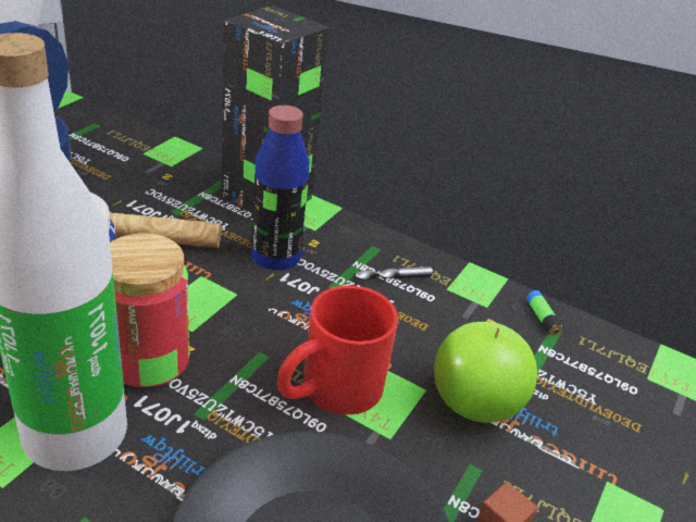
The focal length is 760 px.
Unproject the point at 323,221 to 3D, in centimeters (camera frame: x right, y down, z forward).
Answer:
(-2.7, -4.3, 82.4)

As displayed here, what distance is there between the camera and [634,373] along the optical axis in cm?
68.7

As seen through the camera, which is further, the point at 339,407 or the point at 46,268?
the point at 339,407

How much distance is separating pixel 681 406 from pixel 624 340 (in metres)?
0.083

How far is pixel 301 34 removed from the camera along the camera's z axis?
71.2 cm

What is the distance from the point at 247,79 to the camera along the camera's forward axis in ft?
2.415

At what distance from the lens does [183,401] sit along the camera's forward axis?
60.0 centimetres

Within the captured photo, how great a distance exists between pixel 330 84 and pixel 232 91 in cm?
210.2

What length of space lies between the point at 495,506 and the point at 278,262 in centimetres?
32.3

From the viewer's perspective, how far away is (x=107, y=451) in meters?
0.547

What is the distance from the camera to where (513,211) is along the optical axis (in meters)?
2.238

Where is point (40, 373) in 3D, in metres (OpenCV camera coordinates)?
(-0.195, 0.071, 0.477)

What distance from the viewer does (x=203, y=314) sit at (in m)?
0.683

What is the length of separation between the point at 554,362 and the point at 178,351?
0.333 meters

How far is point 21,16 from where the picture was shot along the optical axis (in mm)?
744

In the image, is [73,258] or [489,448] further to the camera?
[489,448]
